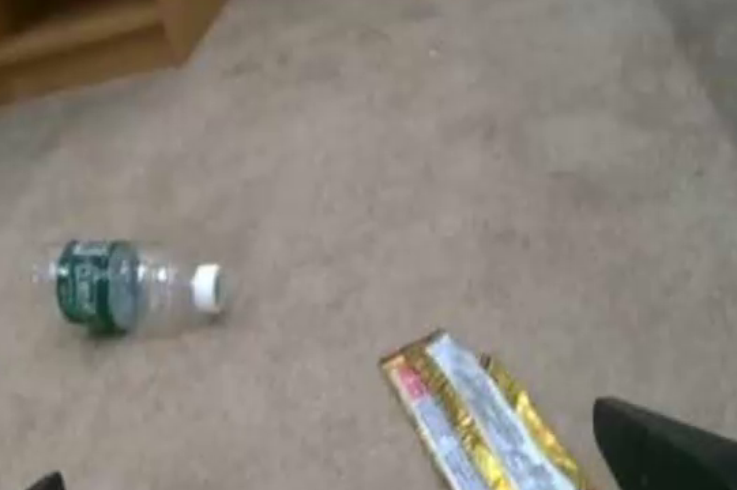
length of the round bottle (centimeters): 15
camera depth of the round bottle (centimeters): 58
